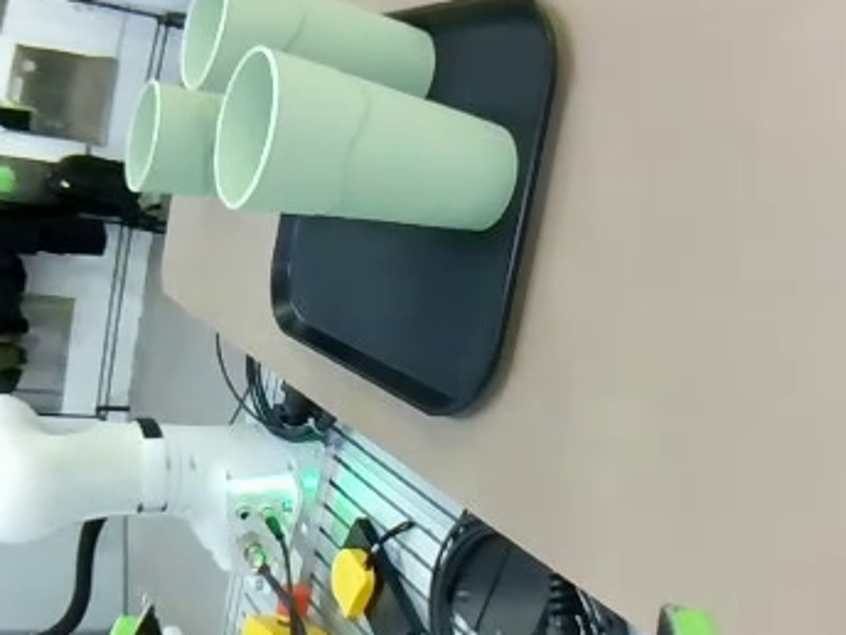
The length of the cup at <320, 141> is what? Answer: 172 mm
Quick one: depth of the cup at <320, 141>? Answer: 435 mm
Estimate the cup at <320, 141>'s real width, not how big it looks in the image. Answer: 73 mm
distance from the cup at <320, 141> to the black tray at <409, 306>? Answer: 190 mm
